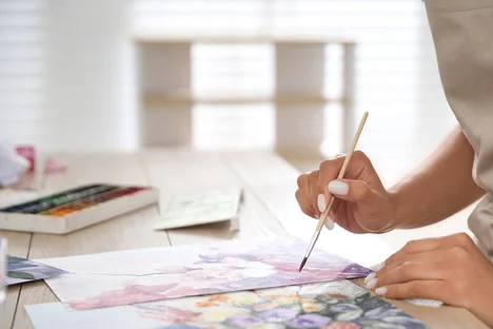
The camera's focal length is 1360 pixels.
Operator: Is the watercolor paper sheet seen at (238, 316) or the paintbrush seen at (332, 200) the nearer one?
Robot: The watercolor paper sheet.
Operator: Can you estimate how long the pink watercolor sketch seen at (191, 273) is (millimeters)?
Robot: 332 millimeters.
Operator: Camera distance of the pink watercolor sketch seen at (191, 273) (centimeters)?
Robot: 140.3 centimeters.
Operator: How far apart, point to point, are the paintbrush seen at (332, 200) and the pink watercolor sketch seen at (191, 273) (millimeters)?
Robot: 174 millimeters.
